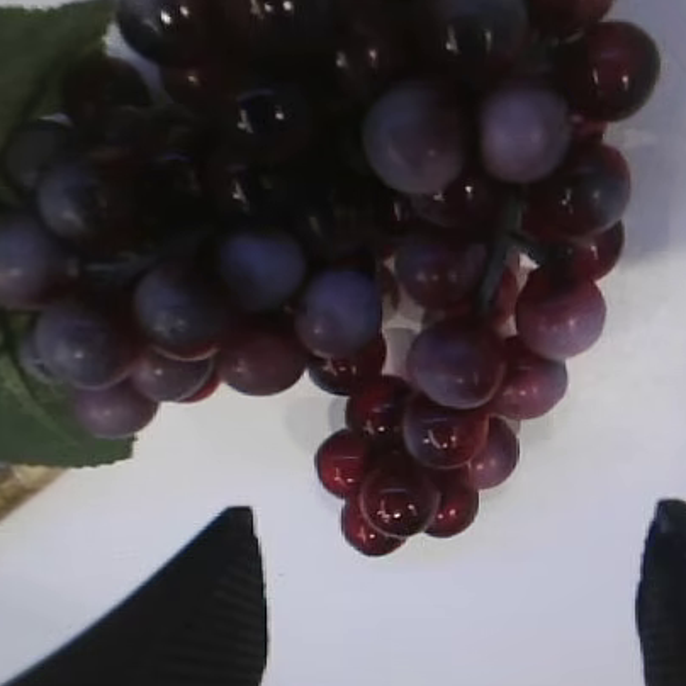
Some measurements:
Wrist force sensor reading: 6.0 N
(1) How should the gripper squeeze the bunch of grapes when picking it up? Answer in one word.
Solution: Gently
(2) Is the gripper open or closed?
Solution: The gripper is open.
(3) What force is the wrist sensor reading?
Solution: The wrist force sensor reads 6.0 N.
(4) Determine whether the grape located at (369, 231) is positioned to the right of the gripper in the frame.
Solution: No.
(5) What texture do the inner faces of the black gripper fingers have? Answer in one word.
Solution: Ridged
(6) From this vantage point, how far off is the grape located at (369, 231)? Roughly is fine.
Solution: 17 cm.
